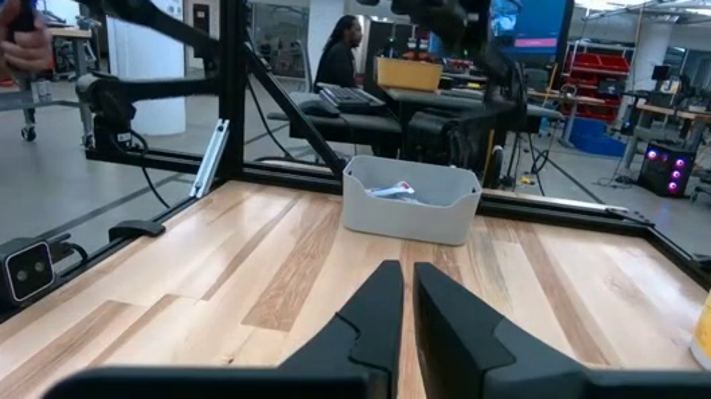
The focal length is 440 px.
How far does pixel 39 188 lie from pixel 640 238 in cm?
300.2

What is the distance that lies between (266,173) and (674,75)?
5114 mm

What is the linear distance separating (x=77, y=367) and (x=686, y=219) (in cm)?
381.1

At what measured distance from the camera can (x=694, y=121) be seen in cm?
353.7

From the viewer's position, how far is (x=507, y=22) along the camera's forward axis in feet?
3.67

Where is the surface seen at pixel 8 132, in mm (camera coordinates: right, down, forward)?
(-2977, -576, 3798)

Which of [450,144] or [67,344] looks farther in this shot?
[450,144]

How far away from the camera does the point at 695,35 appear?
14.659 feet

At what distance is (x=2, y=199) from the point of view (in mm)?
2387

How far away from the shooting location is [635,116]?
4.38m

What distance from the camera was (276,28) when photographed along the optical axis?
14.458 ft

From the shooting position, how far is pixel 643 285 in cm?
55.2

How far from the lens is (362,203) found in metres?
0.60

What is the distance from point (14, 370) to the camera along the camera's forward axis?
0.32m

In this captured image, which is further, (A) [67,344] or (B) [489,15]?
(B) [489,15]

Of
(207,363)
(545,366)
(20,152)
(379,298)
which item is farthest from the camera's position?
(20,152)

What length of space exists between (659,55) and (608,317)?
17.597 feet

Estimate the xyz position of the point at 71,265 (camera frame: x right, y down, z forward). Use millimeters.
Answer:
(-289, 67, 449)

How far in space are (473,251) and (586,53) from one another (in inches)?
194.58

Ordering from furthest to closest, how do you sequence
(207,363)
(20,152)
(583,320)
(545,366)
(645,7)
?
(645,7) → (20,152) → (583,320) → (207,363) → (545,366)

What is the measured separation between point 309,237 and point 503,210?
14.16 inches

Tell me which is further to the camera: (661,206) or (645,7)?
(645,7)

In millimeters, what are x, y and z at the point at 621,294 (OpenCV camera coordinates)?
(326, 117, 521)
